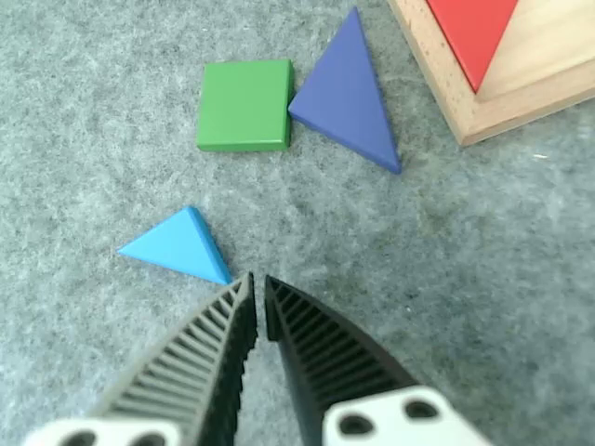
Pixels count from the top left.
**Question:** Estimate how far from the lens the light blue triangle at (178, 245) is. No need to be exact.
**Answer:** 169 mm

**Question:** what depth is pixel (82, 190) at
No need to be exact.
**Answer:** 190 mm

**Question:** How far away does pixel (207, 135) sit from the point where this was shot? No need to be exact.
**Answer:** 175 mm

**Question:** Estimate how far from the lens pixel (64, 194) is. No need to be exact.
**Answer:** 191 mm

**Question:** Distance from camera to pixel (342, 28): does it exceed 100 mm? Answer yes or no.
**Answer:** yes

**Question:** From where this photo was taken, how far away is pixel (366, 126)? No need to be exact.
**Answer:** 163 mm

**Question:** Roughly how far is pixel (207, 135) from the light blue triangle at (178, 245) in the actual scene? No need to be exact.
**Answer:** 47 mm

